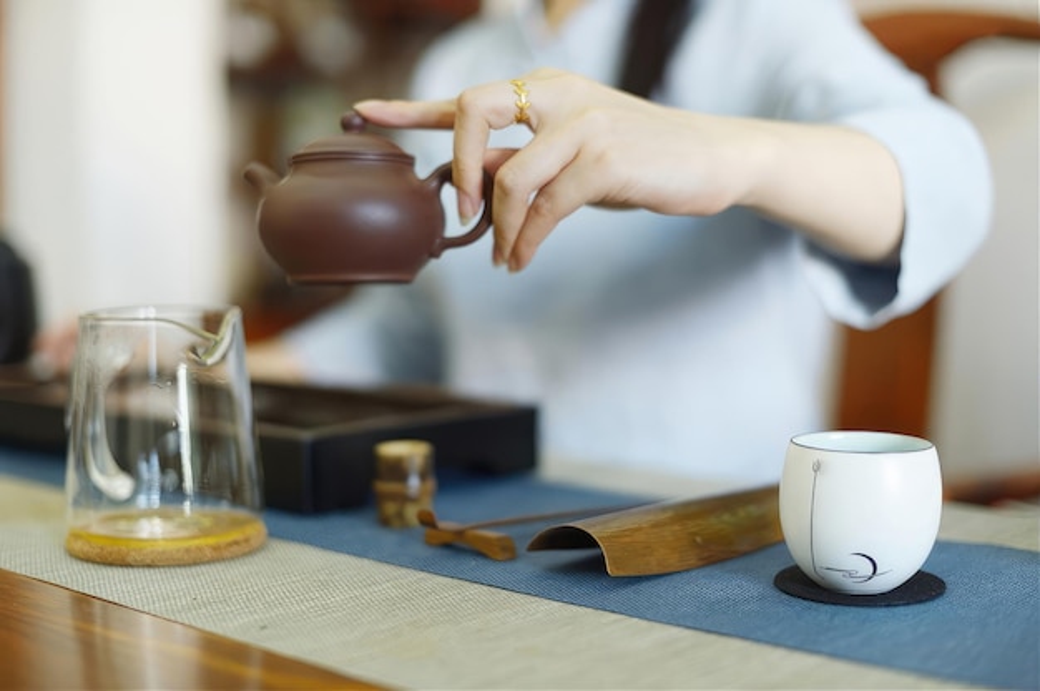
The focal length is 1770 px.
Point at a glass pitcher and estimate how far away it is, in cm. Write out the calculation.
Pixel: (161, 439)
Edges: (161, 306), (165, 562)
Span in pixels = √((165 − 161)² + (562 − 306)²) = 256 px
Real span ≈ 12.9 cm
Depth = focal length × real span / span in pixels = 1770 × 12.9 / 256 = 89.2 cm
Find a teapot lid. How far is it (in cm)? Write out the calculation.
Pixel: (353, 145)
Edges: (294, 153), (414, 156)
Span in pixels = √((414 − 294)² + (156 − 153)²) = 120 px
Real span ≈ 5.9 cm
Depth = focal length × real span / span in pixels = 1770 × 5.9 / 120 = 87.0 cm
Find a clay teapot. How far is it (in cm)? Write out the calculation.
Pixel: (356, 211)
Edges: (260, 205), (490, 218)
Span in pixels = √((490 − 260)² + (218 − 205)²) = 230 px
Real span ≈ 11.3 cm
Depth = focal length × real span / span in pixels = 1770 × 11.3 / 230 = 87.0 cm
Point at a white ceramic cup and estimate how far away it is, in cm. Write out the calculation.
Pixel: (859, 507)
Edges: (853, 432), (868, 593)
Span in pixels = √((868 − 853)² + (593 − 432)²) = 162 px
Real span ≈ 7.0 cm
Depth = focal length × real span / span in pixels = 1770 × 7.0 / 162 = 76.5 cm
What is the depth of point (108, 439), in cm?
89.3
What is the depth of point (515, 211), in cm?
87.5
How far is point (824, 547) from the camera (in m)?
0.776
